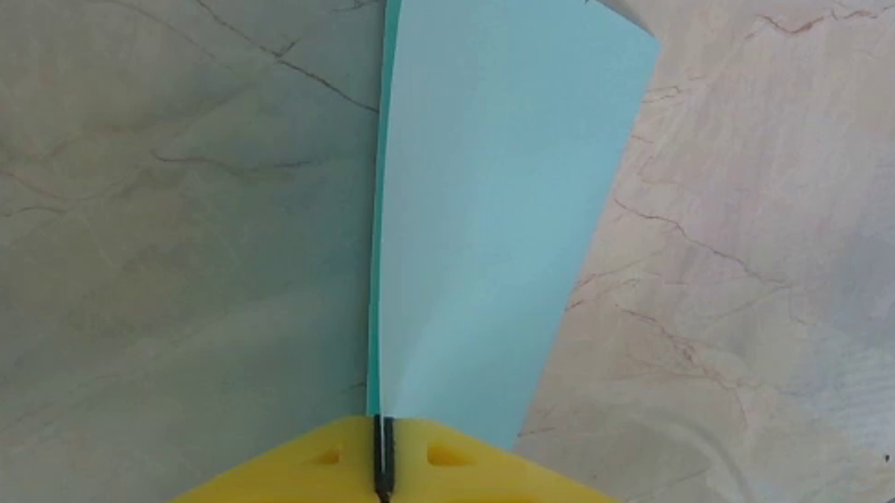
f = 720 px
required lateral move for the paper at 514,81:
right
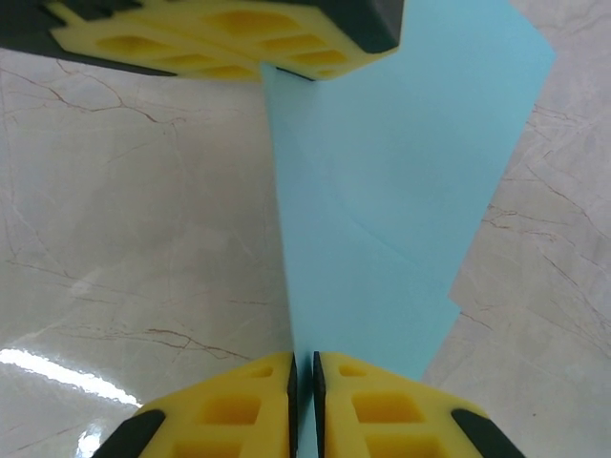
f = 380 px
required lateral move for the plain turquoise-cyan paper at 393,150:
right
